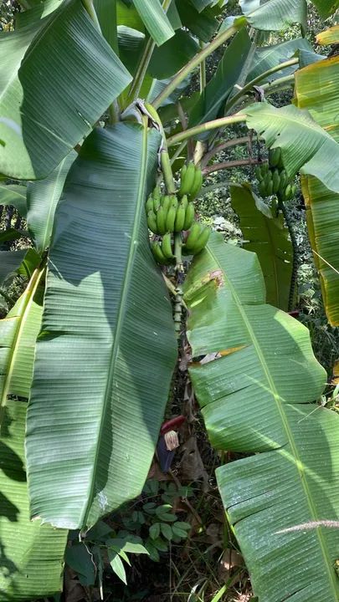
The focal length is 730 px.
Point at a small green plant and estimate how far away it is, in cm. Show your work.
Pixel: (132, 538)
Opposite edges: (75, 571), (191, 494)
Apparent size = sqrt((191 - 75)**2 + (571 - 494)**2) = 139 px
Actual size ~ 56.1 cm
Distance = focal length * actual size / apparent size = 730 * 56.1 / 139 = 294.6 cm
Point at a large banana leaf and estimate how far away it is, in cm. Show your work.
Pixel: (100, 337)
Opposite edges: (84, 524), (120, 123)
Apparent size = sqrt((120 - 84)**2 + (524 - 123)**2) = 403 px
Actual size ~ 140.1 cm
Distance = focal length * actual size / apparent size = 730 * 140.1 / 403 = 253.8 cm
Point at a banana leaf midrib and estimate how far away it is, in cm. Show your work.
Pixel: (120, 313)
Opposite edges: (83, 523), (143, 119)
Apparent size = sqrt((143 - 83)**2 + (523 - 119)**2) = 408 px
Actual size ~ 143.0 cm
Distance = focal length * actual size / apparent size = 730 * 143.0 / 408 = 255.9 cm
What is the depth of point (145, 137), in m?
2.85
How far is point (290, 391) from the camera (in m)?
2.67
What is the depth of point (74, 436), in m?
2.39
